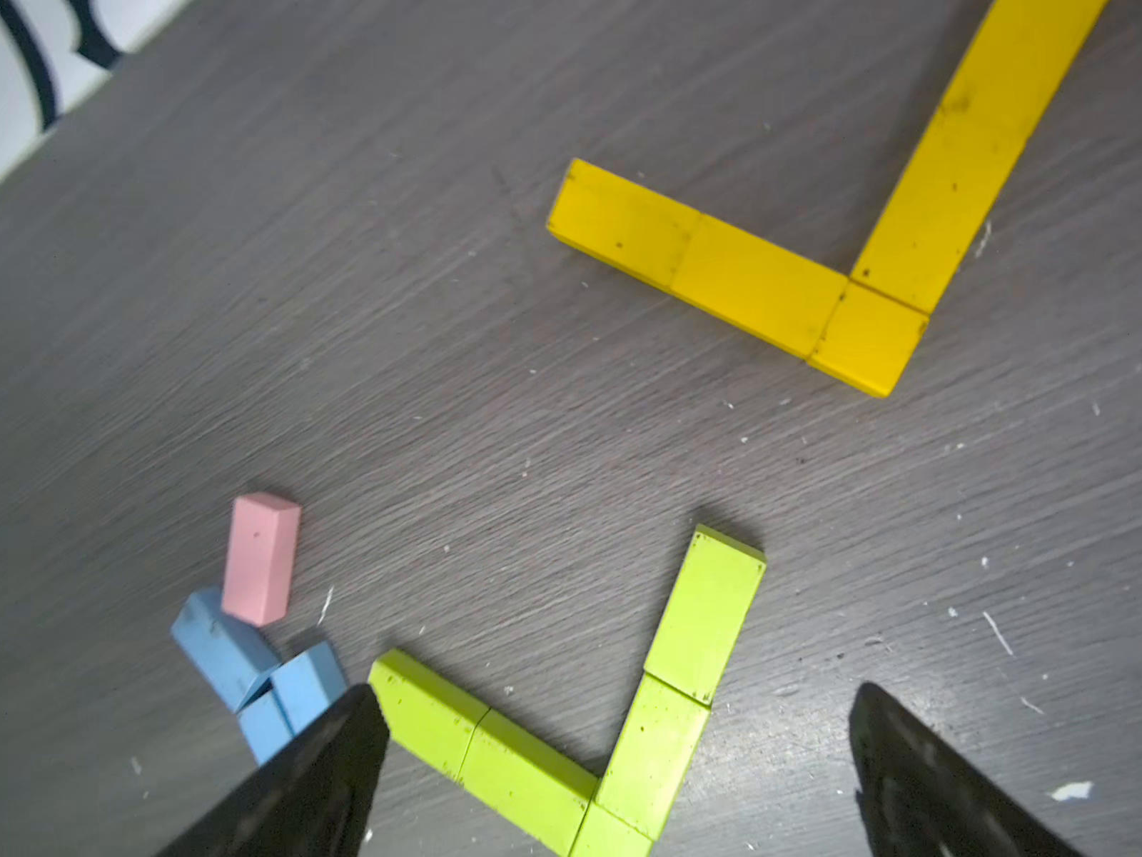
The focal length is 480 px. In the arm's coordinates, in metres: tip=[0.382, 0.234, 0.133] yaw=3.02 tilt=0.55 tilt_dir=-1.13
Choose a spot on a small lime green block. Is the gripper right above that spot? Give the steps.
Small lime green block: pixel (430, 712)
Where the gripper would land: (708, 564)
Gap right in the image ≈ -0.133 m
Gap up in the image ≈ -0.078 m
Image right, in the arm's axes = (cos(yaw), sin(yaw)) = (cos(3.02), sin(3.02)) = (-0.993, 0.121)
Image up, in the arm's axes = (-sin(yaw), cos(yaw)) = (-0.121, -0.993)
Move = gap right × image right + gap up × image up = -0.133 × (-0.993, 0.121) + (-0.078) × (-0.121, -0.993) = (0.142, 0.061) m
Goal = tip + move = (0.382, 0.234) + (0.142, 0.061) = (0.524, 0.295) m
Distance to move = √(0.142² + 0.061²) = 0.155 m
Lined up (within 0.02 m)? 0.155 ≥ 0.02, so no
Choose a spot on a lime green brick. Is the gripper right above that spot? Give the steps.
Lime green brick: pixel (664, 727)
Where the gripper would land: (708, 564)
Gap right in the image ≈ -0.018 m
Gap up in the image ≈ -0.066 m
Image right, in the arm's axes = (cos(yaw), sin(yaw)) = (cos(3.02), sin(3.02)) = (-0.993, 0.121)
Image up, in the arm's axes = (-sin(yaw), cos(yaw)) = (-0.121, -0.993)
Move = gap right × image right + gap up × image up = -0.018 × (-0.993, 0.121) + (-0.066) × (-0.121, -0.993) = (0.026, 0.063) m
Goal = tip + move = (0.382, 0.234) + (0.026, 0.063) = (0.408, 0.297) m
Distance to move = √(0.026² + 0.063²) = 0.068 m
Lined up (within 0.02 m)? 0.068 ≥ 0.02, so no
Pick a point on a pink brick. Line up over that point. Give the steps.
Pink brick: pixel (264, 528)
Where the gripper would land: (708, 564)
Gap right in the image ≈ -0.234 m
Gap up in the image ≈ 0.000 m
Image right, in the arm's axes = (cos(yaw), sin(yaw)) = (cos(3.02), sin(3.02)) = (-0.993, 0.121)
Image up, in the arm's axes = (-sin(yaw), cos(yaw)) = (-0.121, -0.993)
Move = gap right × image right + gap up × image up = -0.234 × (-0.993, 0.121) + 0.000 × (-0.121, -0.993) = (0.232, -0.028) m
Goal = tip + move = (0.382, 0.234) + (0.232, -0.028) = (0.614, 0.206) m
Distance to move = √(0.232² + (-0.028)²) = 0.234 m
Lined up to begin with (within 0.02 m)? 0.234 ≥ 0.02, so no
